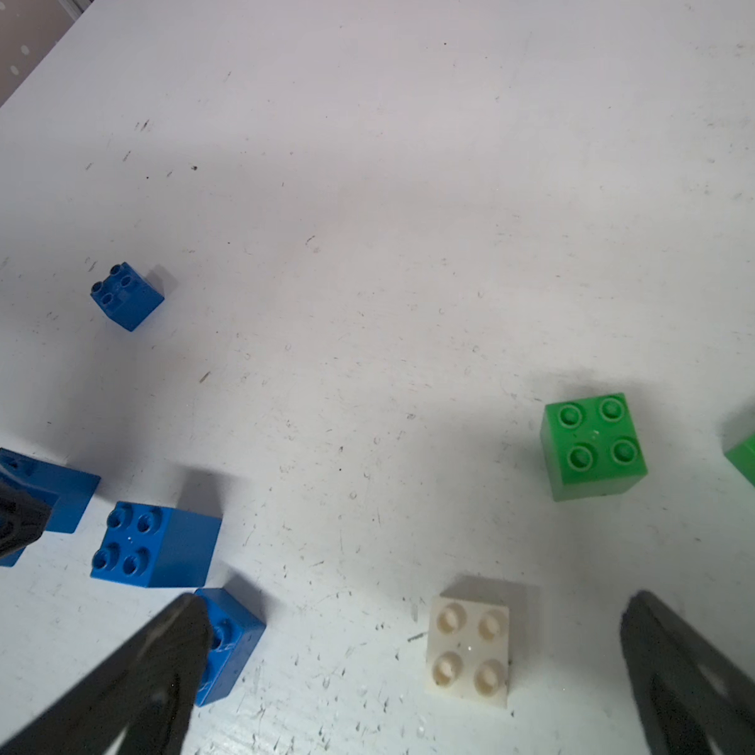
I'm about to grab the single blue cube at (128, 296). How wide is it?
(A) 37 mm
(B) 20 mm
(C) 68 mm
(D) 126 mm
A

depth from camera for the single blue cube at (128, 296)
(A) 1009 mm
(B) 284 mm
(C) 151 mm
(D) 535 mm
B

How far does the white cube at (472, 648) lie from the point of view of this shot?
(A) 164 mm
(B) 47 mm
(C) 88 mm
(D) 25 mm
A

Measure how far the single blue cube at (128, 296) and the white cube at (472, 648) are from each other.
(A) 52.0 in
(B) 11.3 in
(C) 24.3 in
B

